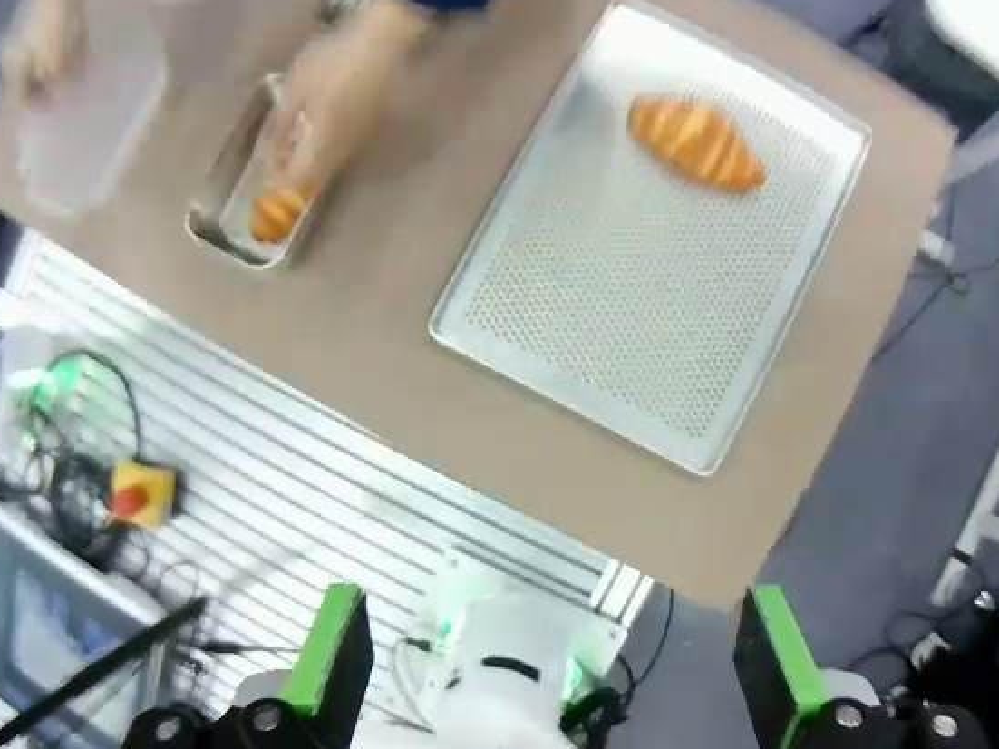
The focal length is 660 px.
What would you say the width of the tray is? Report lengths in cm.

About 31.0 cm

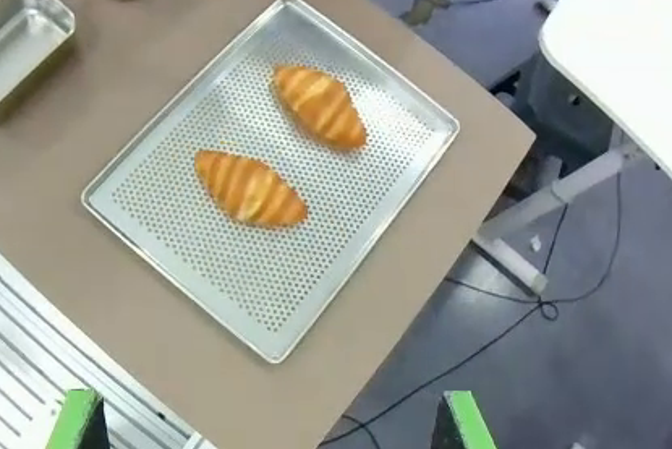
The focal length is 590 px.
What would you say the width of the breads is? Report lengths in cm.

About 7.6 cm

